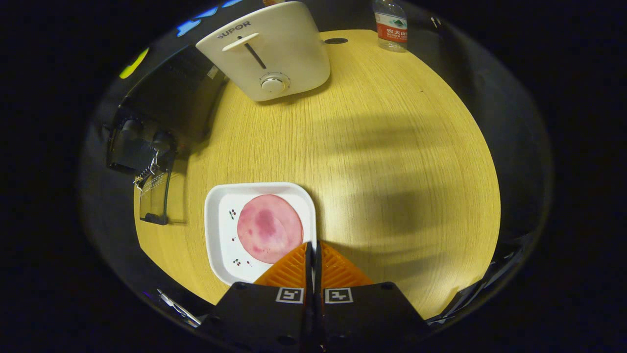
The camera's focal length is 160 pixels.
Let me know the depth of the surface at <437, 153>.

5.5 inches

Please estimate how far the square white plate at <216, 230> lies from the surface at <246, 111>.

8.5 inches

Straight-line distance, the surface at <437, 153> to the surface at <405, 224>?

3.9 inches

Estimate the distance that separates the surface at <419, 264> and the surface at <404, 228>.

2.1 inches

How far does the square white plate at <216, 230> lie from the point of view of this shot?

6.6 inches

